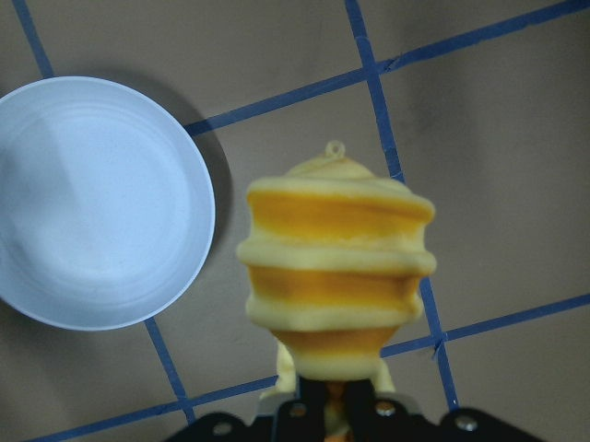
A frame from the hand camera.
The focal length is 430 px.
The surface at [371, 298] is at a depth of 12.5 centimetres.
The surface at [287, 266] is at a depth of 12.0 centimetres.
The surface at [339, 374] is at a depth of 12.8 centimetres.
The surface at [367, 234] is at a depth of 12.6 centimetres.
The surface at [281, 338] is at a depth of 12.5 centimetres.
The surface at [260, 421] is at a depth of 11.6 centimetres.
